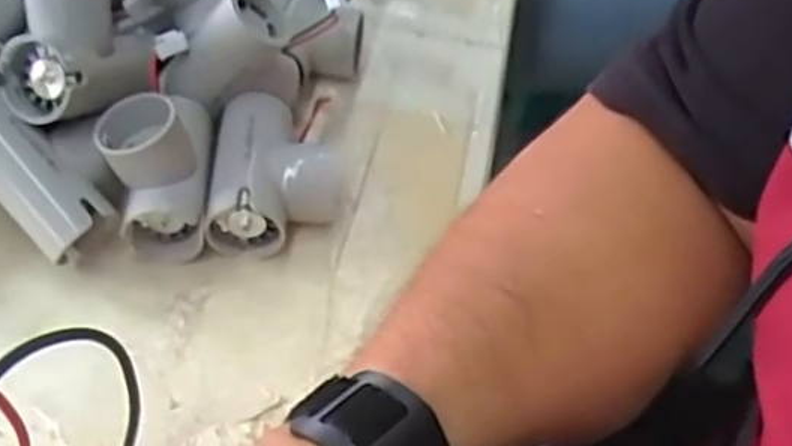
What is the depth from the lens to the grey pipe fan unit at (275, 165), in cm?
39.6
